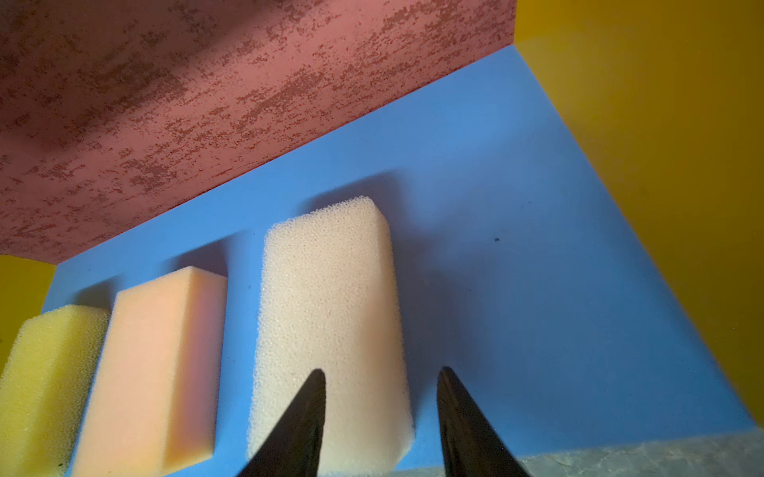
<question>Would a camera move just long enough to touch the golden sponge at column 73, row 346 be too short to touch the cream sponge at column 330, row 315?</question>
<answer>no</answer>
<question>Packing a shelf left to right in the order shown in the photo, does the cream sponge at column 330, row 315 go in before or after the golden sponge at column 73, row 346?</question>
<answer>after</answer>
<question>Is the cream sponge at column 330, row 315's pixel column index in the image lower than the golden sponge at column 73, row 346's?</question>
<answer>no</answer>
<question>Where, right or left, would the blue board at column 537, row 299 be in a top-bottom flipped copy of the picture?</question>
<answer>right</answer>
